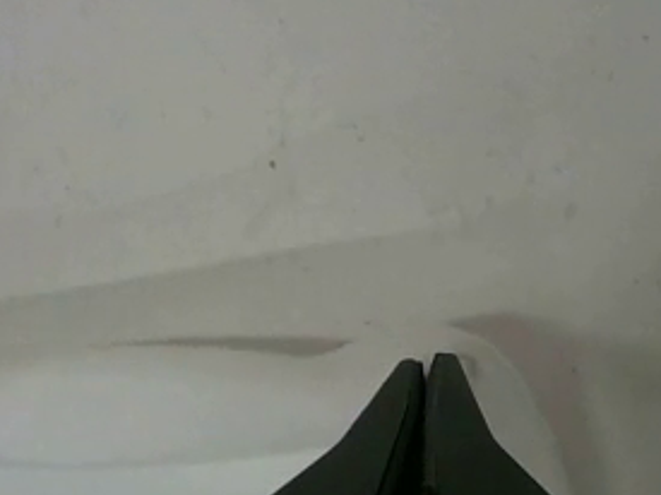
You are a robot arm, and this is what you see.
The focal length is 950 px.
Check whether the distance from the camera to pixel (x=171, y=94) is below 15 centimetres. Return a boolean.
false

How long would a straight line from pixel (x=630, y=349) to pixel (x=207, y=22) be? Report lengths in centimeters. A rough figure will do.
13 centimetres

How far does pixel (x=554, y=323) lie from the point of view of this shot? Report lengths in centimeters. A rough figure will do.
18 centimetres

From the camera's point of view, is pixel (x=477, y=203) or pixel (x=275, y=352) farther away?
pixel (x=275, y=352)

Straight-line distance, pixel (x=554, y=323) to pixel (x=275, y=352)? Report lengths in centimeters. A rough figure will do.
8 centimetres

How far off is pixel (x=630, y=349) from whoever took this picture? Report lengths in centimeters. A rough figure will do.
17 centimetres

What's the camera depth reading for pixel (x=207, y=22)? Report lengths in centimeters. A rough figure will do.
23 centimetres

What's the distance to pixel (x=243, y=332) from the camera position? Report lengths in centimeters. A rough figure will do.
24 centimetres

